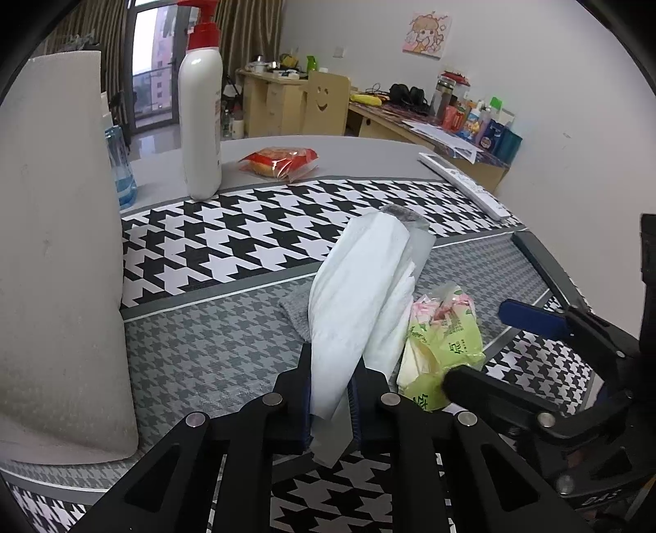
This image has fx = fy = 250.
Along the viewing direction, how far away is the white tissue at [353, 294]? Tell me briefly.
105mm.
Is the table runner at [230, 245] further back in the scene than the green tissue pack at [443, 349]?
yes
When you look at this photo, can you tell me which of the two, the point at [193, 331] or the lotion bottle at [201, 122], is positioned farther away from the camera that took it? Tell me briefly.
I'd go with the lotion bottle at [201, 122].
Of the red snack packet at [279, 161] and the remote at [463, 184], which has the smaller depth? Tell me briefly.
The closer one is the red snack packet.
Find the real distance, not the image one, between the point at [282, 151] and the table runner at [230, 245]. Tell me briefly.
134mm or so.
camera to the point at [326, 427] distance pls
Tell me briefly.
About 93mm.
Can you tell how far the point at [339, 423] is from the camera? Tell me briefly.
The point at [339, 423] sits about 97mm away.
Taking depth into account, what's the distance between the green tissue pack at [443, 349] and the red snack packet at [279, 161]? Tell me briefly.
That's roughly 219mm.
